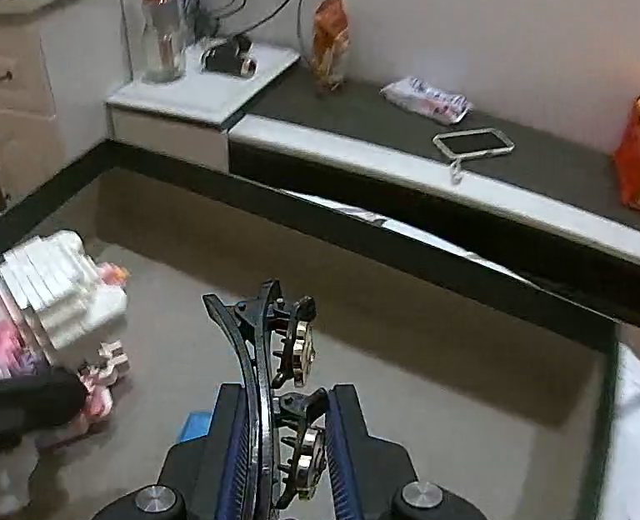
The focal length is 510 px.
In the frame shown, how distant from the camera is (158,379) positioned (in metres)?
0.22

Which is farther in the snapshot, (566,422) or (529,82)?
(529,82)

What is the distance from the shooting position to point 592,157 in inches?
40.81

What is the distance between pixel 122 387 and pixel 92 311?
0.344 feet

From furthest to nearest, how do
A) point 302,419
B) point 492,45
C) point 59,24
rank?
point 492,45 → point 59,24 → point 302,419

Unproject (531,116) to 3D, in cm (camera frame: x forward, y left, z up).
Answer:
(110.1, -49.7, 33.5)

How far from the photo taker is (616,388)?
168mm

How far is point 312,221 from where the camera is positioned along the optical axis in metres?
0.24

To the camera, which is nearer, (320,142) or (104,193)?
(104,193)

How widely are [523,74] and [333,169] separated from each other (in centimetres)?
51.1

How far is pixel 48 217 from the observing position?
0.805 feet

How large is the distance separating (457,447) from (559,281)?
0.80 meters

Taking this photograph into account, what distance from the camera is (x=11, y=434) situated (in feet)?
0.34

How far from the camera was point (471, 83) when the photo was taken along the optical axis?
43.65 inches

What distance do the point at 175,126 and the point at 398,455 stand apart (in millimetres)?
1006

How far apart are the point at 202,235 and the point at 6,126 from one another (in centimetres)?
96.4

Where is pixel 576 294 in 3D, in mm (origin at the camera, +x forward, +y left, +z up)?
(907, -496, -64)

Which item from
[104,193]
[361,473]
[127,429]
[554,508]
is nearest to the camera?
[361,473]

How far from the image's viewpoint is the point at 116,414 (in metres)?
0.21

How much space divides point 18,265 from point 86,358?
0.108 ft

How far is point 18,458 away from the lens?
147mm

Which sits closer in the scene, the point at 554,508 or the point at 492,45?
the point at 554,508

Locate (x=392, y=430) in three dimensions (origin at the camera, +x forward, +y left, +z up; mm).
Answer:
(213, -32, -73)
